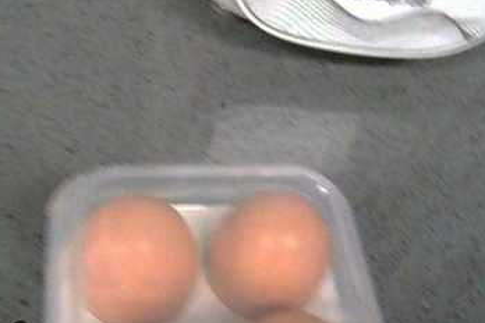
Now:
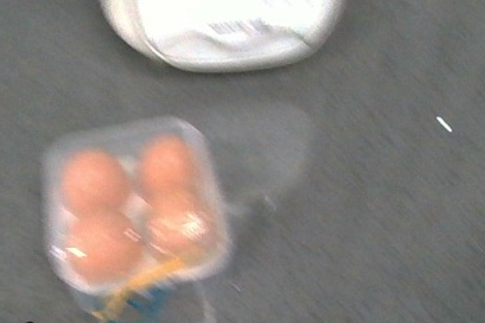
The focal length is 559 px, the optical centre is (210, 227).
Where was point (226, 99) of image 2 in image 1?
[317, 92]
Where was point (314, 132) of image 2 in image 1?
[443, 173]
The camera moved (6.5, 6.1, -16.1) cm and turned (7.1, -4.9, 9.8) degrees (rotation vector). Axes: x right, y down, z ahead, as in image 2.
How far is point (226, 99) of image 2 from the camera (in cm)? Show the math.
Same point in image 1: (317, 92)
Lens distortion: small
Corrected for the turn = (317, 92) rotated by (-7.1, 4.9, -9.8) degrees = (345, 141)
Shift in x = 345 - 226 = 119 px
Pixels from centre = 345 - 210 = 135 px
Depth = (focal length × move right - pixels from centre × move ahead) / shift = (559 × 6.5 - 135 × (-16.1)) / 119 = (3633.5 - (-2173.5)) / 119 = 5807 / 119 = 48.8 cm
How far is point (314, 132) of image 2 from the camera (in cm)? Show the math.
Same point in image 1: (443, 173)
Lens distortion: small
Corrected for the turn = (443, 173) rotated by (-7.1, 4.9, -9.8) degrees = (492, 197)
Shift in x = 492 - 314 = 178 px
Pixels from centre = 492 - 210 = 282 px
Depth = (focal length × move right - pixels from centre × move ahead) / shift = (559 × 6.5 - 282 × (-16.1)) / 178 = (3633.5 - (-4540.2)) / 178 = 8173.7 / 178 = 45.9 cm
